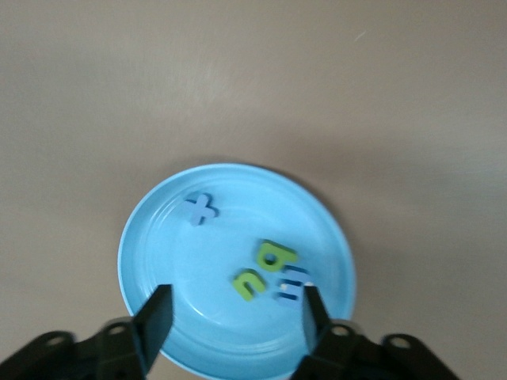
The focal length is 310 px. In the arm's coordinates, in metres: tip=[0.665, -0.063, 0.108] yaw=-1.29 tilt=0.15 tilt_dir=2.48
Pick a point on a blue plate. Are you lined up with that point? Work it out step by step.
Blue plate: pixel (273, 265)
Going straight down, the gripper lands at: (258, 244)
Error right in the image ≈ 0.013 m
Error up in the image ≈ -0.016 m
Image right, in the arm's axes = (cos(yaw), sin(yaw)) = (cos(-1.29), sin(-1.29)) = (0.277, -0.961)
Image up, in the arm's axes = (-sin(yaw), cos(yaw)) = (0.961, 0.277)
Move = error right × image right + error up × image up = 0.013 × (0.277, -0.961) + (-0.016) × (0.961, 0.277) = (-0.012, -0.017) m
Goal = tip + move = (0.665, -0.063) + (-0.012, -0.017) = (0.653, -0.080) m
Length of the move = √((-0.012)² + (-0.017)²) = 0.021 m
Lined up (within 0.02 m)? 0.021 ≥ 0.02, so no
